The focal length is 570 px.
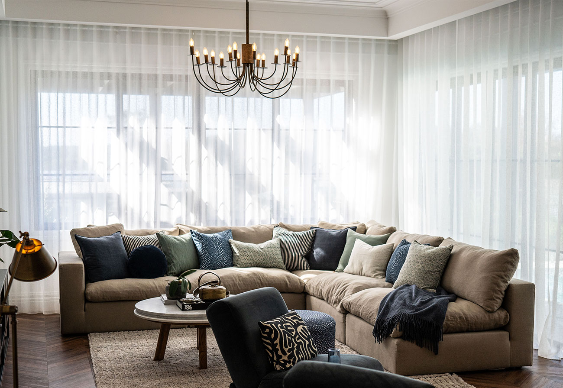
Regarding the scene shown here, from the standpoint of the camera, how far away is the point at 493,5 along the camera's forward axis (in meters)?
4.73

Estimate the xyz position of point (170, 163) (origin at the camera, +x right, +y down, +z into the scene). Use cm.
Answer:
(-116, -31, 595)

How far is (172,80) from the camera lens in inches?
233

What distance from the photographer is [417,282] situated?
429 cm

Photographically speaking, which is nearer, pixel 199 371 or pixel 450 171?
pixel 199 371

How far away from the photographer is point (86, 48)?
5652 millimetres

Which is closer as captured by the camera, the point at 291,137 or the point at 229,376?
the point at 229,376

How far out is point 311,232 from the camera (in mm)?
5719

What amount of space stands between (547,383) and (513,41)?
270cm

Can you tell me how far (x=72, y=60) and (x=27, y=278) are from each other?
12.9 ft

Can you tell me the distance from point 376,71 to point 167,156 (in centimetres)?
253

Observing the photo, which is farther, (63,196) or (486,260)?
(63,196)

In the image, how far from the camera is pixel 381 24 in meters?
6.16

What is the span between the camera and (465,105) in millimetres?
5309

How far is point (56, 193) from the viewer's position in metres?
5.62

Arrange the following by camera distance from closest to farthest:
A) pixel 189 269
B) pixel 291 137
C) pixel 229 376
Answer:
pixel 229 376 < pixel 189 269 < pixel 291 137

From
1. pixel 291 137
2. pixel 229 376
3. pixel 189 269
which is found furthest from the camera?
pixel 291 137

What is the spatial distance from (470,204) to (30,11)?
4.45 meters

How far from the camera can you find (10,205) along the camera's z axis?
18.1 ft

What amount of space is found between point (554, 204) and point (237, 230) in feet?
9.56

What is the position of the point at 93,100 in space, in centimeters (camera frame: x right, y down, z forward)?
(-189, -94, 571)

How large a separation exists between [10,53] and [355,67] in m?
3.56

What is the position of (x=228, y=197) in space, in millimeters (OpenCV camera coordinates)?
(-570, 40, 6105)
